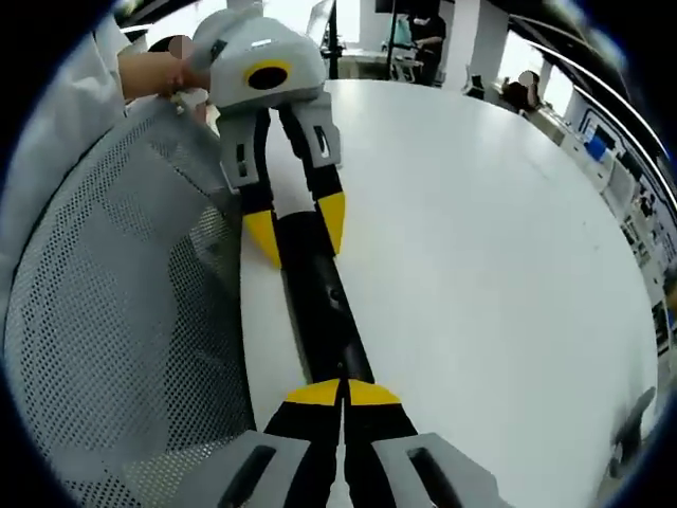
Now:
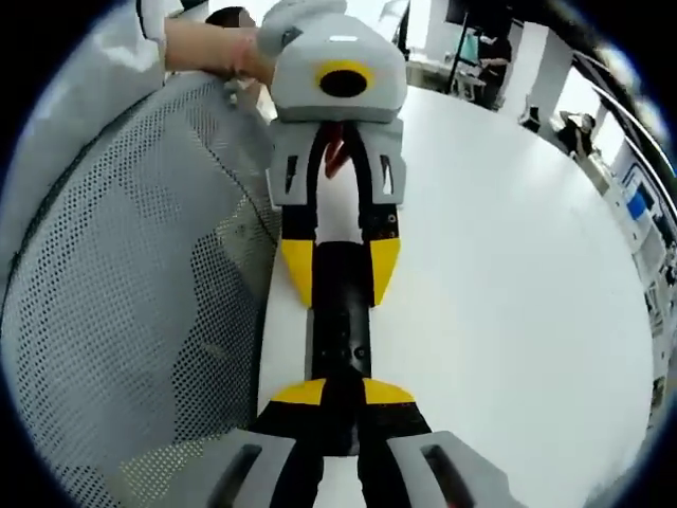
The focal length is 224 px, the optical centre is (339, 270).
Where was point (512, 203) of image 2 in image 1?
[458, 159]
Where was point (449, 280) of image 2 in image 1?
[405, 229]
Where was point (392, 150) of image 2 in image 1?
[324, 120]
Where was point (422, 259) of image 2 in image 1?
[376, 215]
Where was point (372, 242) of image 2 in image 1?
[320, 200]
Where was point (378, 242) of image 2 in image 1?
[325, 199]
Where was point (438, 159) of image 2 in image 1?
[380, 134]
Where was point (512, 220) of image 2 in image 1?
[460, 172]
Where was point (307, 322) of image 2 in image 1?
[283, 282]
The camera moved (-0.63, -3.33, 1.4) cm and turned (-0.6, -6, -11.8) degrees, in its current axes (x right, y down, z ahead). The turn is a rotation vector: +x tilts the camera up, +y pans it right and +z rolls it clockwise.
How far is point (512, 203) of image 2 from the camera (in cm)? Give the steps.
Same point in image 1: (458, 159)
Lens distortion: too large to triangulate
Depth: about 23.3 cm
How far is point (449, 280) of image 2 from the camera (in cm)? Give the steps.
Same point in image 1: (405, 229)
Lens distortion: too large to triangulate
Depth: about 17.3 cm
